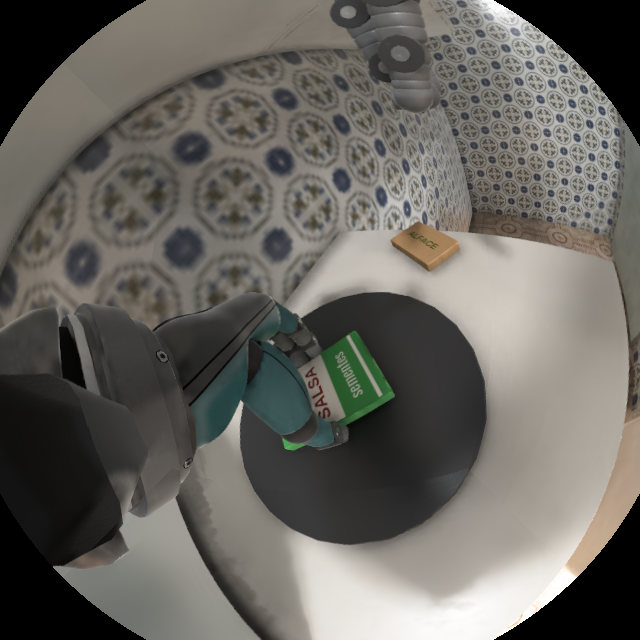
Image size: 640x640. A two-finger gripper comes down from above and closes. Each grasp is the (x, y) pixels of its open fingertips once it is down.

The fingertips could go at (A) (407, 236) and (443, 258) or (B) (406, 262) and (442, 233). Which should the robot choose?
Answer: B

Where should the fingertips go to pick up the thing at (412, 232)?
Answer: [[399, 261], [442, 230]]

